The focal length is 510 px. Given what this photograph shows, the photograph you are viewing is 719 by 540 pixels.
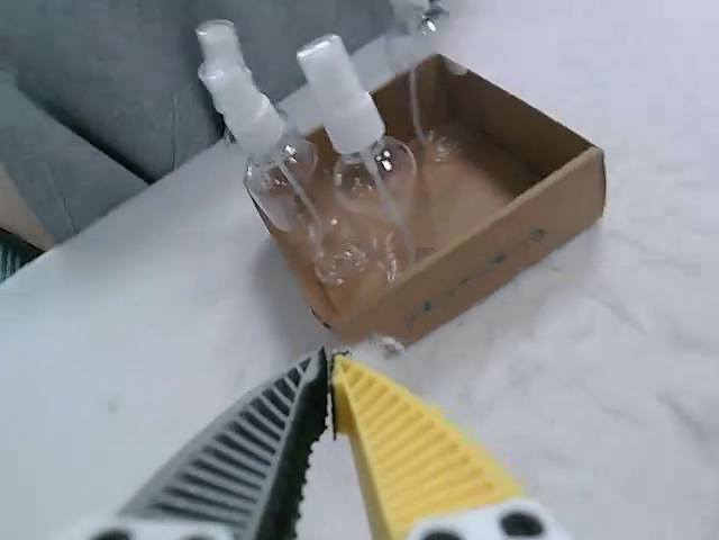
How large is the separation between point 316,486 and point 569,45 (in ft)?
1.165

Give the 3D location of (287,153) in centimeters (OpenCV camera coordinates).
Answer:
(-3.6, -5.8, 25.0)

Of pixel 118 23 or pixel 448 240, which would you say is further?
pixel 118 23

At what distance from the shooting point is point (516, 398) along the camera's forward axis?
9.46 inches

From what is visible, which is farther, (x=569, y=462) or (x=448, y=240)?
(x=448, y=240)

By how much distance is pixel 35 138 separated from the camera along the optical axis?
0.429m

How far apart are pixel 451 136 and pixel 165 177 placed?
28.4 centimetres

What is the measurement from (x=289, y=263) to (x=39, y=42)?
0.277m

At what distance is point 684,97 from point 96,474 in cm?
42.4

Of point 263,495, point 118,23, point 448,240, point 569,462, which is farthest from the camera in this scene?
point 118,23

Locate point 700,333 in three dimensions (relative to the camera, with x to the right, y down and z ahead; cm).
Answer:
(15.3, 2.8, 22.8)

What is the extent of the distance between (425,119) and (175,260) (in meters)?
0.221

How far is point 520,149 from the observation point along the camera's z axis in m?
0.312

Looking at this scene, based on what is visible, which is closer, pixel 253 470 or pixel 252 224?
pixel 253 470

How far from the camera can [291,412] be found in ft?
0.345

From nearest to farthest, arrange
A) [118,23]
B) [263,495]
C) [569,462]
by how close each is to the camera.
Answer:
[263,495] → [569,462] → [118,23]

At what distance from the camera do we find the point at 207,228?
1.361 feet

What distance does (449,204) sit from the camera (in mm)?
324

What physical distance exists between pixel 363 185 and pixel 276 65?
0.288 meters

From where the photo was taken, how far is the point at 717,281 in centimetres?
23.9

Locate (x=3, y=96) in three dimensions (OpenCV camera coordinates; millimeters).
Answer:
(-281, -139, 399)

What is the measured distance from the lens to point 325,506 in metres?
0.243

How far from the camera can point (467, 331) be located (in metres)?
0.270
